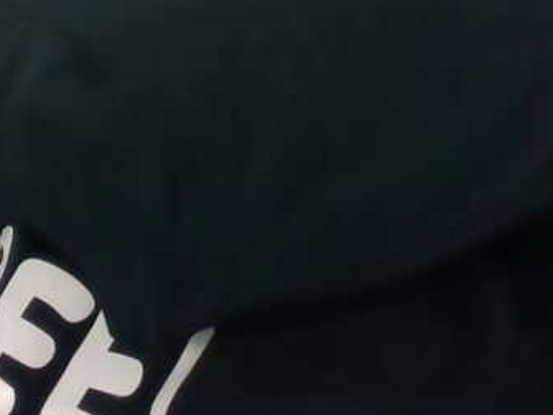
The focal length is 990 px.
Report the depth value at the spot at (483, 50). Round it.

34 cm

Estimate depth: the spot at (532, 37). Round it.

33 cm

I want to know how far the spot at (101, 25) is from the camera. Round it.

45 cm

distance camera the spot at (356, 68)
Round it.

36 cm

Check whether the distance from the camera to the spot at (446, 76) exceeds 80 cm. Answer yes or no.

no

